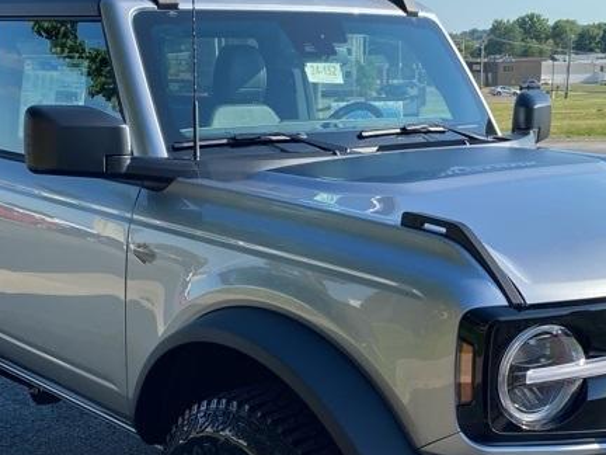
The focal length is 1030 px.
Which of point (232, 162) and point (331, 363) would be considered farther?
point (232, 162)

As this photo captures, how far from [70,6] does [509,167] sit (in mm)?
1660

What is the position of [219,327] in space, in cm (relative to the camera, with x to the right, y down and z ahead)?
(-23, 28, 289)

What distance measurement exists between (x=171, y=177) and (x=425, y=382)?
1.16 meters

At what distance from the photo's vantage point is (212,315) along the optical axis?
9.78ft

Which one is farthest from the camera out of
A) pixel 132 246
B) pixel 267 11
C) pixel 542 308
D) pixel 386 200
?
pixel 267 11

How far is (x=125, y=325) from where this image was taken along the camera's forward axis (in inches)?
135

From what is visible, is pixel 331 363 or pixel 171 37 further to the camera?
pixel 171 37

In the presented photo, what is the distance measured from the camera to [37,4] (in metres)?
4.00

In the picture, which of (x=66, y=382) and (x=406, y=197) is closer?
(x=406, y=197)

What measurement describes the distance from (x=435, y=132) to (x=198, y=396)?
146 cm

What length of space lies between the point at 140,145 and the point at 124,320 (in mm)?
579

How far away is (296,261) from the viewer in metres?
2.77

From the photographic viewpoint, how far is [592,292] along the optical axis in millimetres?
2412

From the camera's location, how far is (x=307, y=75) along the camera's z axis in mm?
3946

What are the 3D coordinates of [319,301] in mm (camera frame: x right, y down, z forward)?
(42, 193, 2691)

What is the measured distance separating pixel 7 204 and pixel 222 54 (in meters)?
1.01

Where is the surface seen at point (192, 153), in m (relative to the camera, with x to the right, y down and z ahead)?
(-0.36, -0.24, 3.40)

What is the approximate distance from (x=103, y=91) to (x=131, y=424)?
3.78 ft

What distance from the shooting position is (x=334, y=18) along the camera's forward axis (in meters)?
4.16

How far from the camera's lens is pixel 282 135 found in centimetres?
368

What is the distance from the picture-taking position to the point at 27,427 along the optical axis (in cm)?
541

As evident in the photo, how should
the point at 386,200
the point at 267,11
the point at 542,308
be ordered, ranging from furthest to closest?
the point at 267,11 > the point at 386,200 > the point at 542,308
